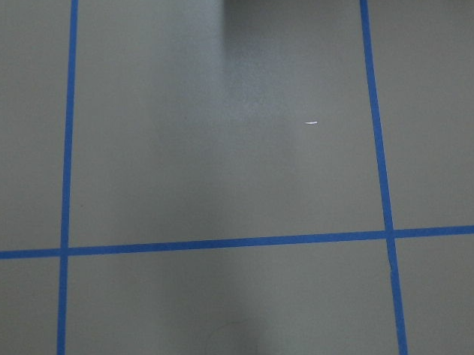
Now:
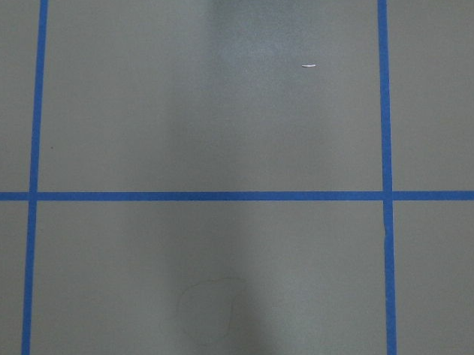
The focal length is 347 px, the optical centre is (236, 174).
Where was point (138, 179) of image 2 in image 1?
[163, 230]
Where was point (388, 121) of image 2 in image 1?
[384, 168]
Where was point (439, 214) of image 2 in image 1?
[436, 248]
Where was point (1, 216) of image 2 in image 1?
[33, 272]
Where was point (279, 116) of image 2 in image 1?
[287, 168]
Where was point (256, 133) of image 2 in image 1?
[268, 183]
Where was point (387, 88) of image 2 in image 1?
[381, 139]
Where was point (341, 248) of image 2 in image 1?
[352, 285]
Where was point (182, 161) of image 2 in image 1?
[202, 212]
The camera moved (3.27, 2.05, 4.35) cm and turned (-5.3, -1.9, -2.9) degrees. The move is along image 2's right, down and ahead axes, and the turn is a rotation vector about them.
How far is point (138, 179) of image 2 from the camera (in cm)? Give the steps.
In image 1: (163, 230)
Lens distortion: small
With the camera's turn undone = (163, 230) rotated by (5.3, 1.9, 2.9) degrees = (174, 194)
Parallax in x = 174 - 138 = 36 px
Pixels from centre = 174 - 236 = -62 px
Depth = (focal length · move right - pixels from centre · move ahead) / parallax = (347 · 3.27 - (-62) · 4.35) / 36 = (1134.69 - (-269.7)) / 36 = 1404.39 / 36 = 39.0 cm
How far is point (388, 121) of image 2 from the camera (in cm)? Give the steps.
In image 1: (384, 168)
Lens distortion: small
With the camera's turn undone = (384, 168) rotated by (5.3, 1.9, 2.9) degrees = (400, 143)
Parallax in y = 143 - 121 = 22 px
Pixels from centre = 143 - 174 = -31 px
Depth = (focal length · move down - pixels from centre · move ahead) / parallax = (347 · 2.05 - (-31) · 4.35) / 22 = (711.35 - (-134.85)) / 22 = 846.2 / 22 = 38.5 cm
